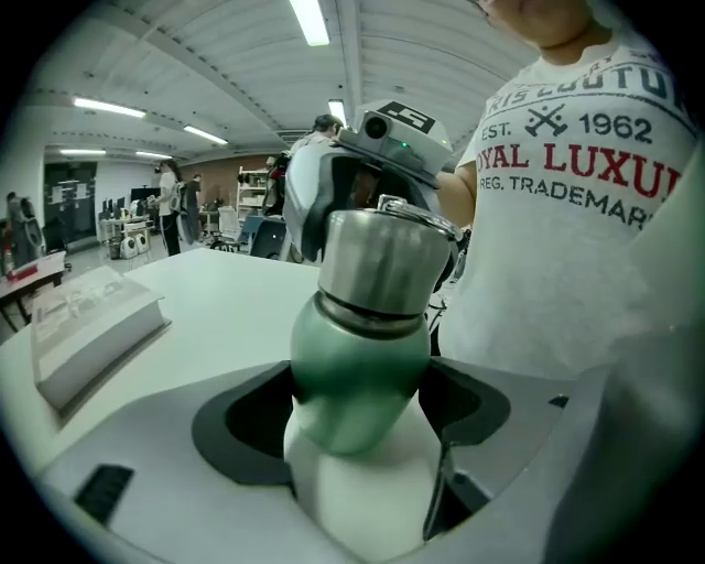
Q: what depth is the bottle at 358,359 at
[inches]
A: 2.8 inches.
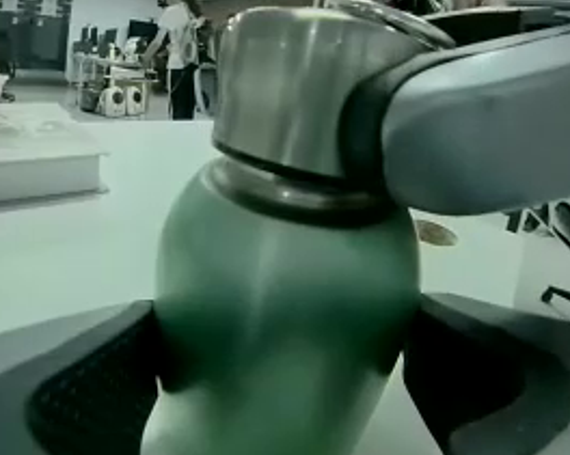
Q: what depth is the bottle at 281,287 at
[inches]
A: 3.1 inches.
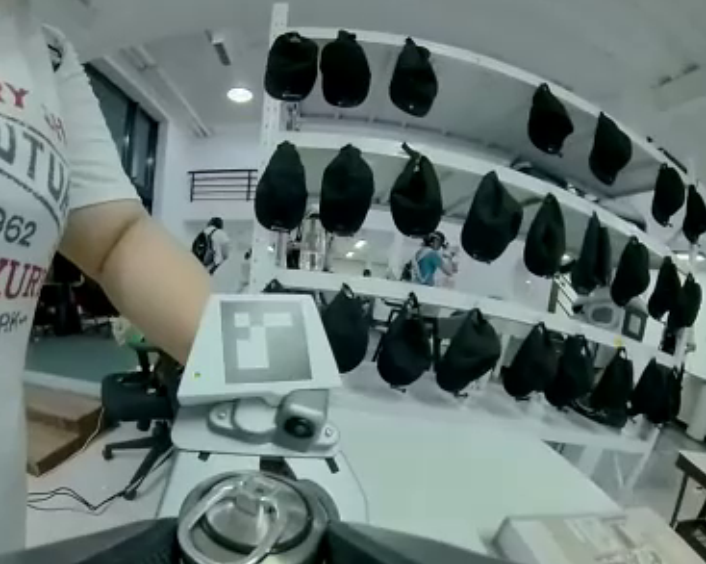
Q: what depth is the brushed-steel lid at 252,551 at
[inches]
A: 2.2 inches.
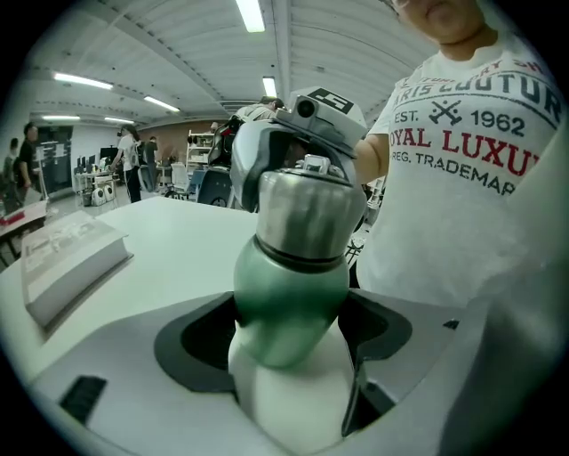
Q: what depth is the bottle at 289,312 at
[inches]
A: 3.0 inches.
